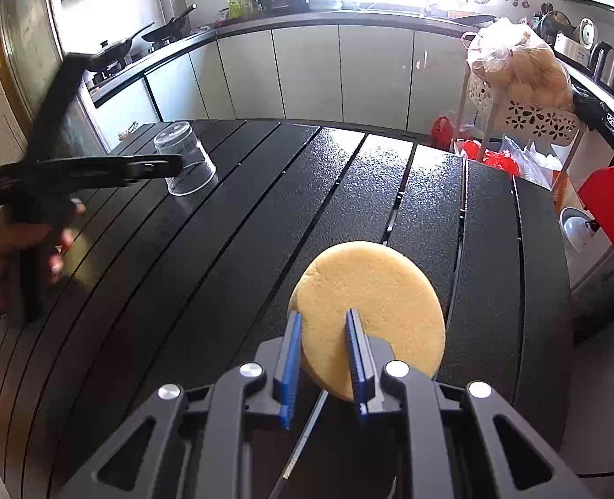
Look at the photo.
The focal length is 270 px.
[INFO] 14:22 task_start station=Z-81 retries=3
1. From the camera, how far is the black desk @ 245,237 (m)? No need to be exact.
0.23 m
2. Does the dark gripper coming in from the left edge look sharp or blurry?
Blurry
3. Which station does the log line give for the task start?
Z-81
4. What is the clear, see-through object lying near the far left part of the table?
A clear cup
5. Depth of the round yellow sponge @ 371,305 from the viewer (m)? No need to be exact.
0.13 m
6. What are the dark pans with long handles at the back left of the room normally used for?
They are normally used for cooking food on a stove.
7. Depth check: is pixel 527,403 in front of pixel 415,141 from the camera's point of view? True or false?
true
